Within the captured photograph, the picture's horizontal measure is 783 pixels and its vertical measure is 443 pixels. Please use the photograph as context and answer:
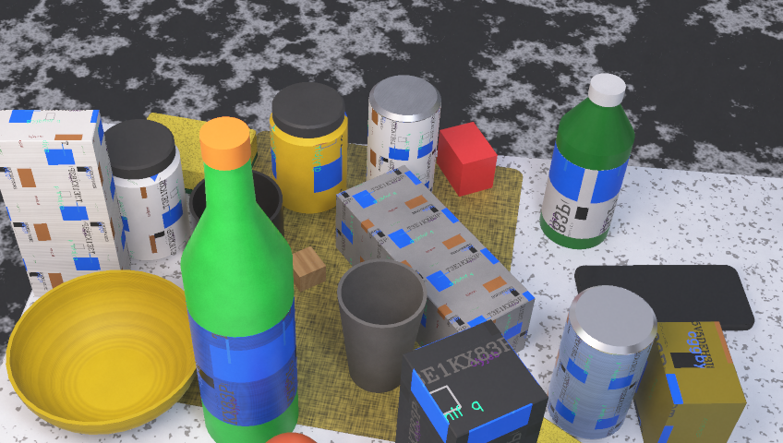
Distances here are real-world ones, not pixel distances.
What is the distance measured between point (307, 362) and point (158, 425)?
0.133m

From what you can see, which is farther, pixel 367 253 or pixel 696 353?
pixel 367 253

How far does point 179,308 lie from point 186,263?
186mm

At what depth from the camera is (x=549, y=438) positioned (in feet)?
2.617

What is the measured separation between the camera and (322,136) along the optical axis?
0.926 m

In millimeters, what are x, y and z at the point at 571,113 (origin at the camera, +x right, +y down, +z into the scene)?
(159, -96, 912)

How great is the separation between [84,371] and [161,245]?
13.6 cm

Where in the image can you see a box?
[435,254]

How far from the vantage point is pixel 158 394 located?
838mm

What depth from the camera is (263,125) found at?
2429 millimetres

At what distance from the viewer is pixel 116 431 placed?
0.779 m

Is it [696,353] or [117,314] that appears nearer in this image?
[696,353]

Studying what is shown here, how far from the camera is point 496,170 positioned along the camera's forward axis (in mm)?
1051

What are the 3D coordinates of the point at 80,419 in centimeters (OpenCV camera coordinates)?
(-24.6, 15.7, 81.5)

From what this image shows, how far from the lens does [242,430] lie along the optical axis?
78.5 cm

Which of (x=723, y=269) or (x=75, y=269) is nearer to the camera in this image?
(x=75, y=269)

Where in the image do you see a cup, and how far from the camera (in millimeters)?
(379, 304), 852 millimeters

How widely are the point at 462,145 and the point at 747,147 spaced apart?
5.374ft

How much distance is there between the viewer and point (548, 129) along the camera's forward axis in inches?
96.90
